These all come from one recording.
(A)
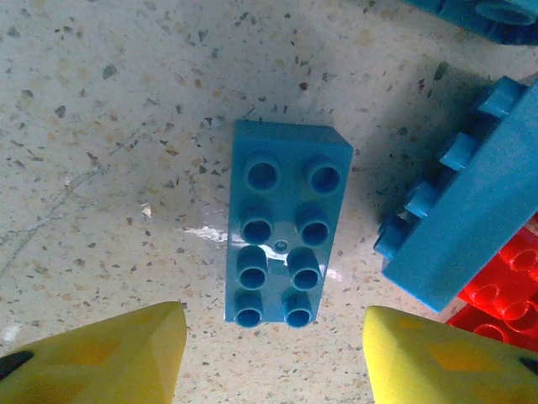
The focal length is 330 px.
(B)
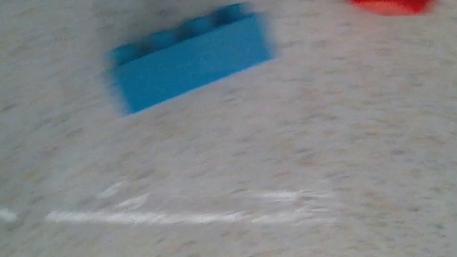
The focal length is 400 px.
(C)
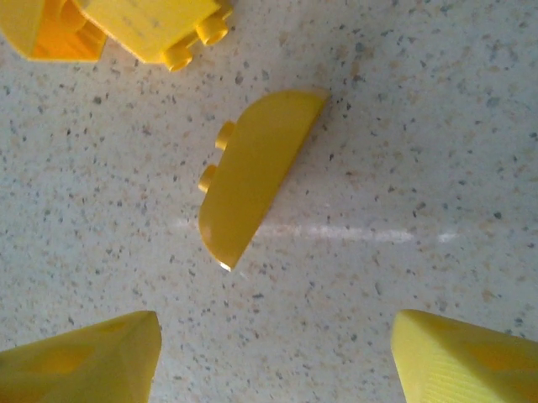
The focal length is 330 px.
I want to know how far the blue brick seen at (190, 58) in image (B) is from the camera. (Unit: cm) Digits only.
15.2

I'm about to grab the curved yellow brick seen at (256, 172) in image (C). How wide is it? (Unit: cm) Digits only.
2.0

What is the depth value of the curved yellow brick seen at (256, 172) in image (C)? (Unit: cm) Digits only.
9.8

